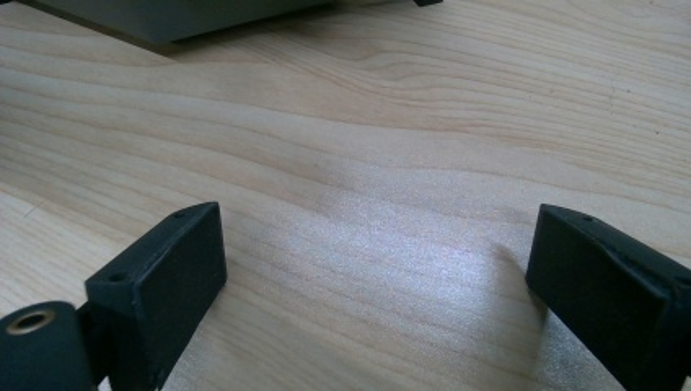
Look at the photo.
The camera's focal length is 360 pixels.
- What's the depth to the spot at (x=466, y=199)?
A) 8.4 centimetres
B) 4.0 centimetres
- A
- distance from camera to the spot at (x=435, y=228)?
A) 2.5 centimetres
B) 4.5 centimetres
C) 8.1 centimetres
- C
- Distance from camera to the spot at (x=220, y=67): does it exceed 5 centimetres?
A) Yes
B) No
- A
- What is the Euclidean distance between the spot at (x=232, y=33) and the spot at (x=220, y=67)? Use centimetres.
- 1.5 centimetres
